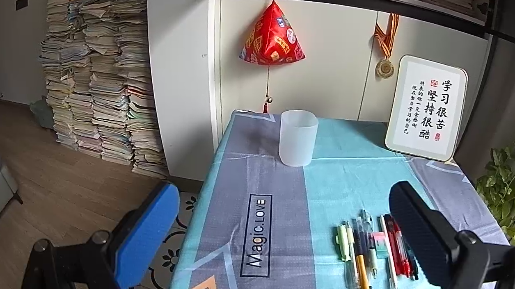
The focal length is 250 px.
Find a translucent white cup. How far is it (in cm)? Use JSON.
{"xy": [298, 131], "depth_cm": 46.3}
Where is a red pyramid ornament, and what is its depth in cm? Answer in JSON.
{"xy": [271, 44], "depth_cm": 66.4}
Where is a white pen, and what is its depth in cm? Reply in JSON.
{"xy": [383, 224], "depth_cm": 37.0}
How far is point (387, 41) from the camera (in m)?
0.782
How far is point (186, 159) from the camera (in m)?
0.975
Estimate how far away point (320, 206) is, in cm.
41.0
